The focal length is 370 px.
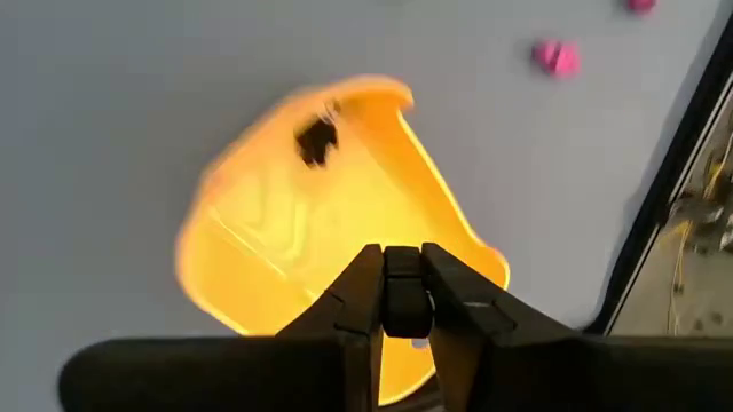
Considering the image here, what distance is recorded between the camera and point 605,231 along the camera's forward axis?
345mm

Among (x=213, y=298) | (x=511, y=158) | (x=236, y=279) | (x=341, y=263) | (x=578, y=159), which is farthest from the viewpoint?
(x=578, y=159)

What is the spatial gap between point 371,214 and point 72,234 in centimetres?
13.9

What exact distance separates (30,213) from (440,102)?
19.5 centimetres

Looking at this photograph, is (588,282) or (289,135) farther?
(588,282)

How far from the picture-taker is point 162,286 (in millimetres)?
179

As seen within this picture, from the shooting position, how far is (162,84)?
0.147 metres

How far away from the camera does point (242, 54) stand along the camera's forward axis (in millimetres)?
156

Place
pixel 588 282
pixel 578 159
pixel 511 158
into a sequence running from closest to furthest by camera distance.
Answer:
pixel 511 158 → pixel 578 159 → pixel 588 282

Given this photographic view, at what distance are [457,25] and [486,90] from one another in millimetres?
43

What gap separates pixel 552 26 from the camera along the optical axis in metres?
0.224

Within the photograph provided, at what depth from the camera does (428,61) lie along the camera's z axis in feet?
0.644

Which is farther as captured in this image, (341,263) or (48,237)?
(341,263)

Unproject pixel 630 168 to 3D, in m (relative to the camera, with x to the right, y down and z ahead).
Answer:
(0.232, -0.033, 0.323)

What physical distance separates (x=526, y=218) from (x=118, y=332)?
0.884 ft

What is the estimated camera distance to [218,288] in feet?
0.450

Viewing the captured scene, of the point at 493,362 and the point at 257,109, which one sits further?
the point at 257,109

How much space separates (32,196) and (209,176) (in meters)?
0.064

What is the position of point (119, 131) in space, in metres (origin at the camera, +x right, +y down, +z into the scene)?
(-0.098, -0.030, 0.147)

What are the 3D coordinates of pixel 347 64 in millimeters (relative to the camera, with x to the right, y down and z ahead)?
(-8, -68, 178)

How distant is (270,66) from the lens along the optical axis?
0.163 m

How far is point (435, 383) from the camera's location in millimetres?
309
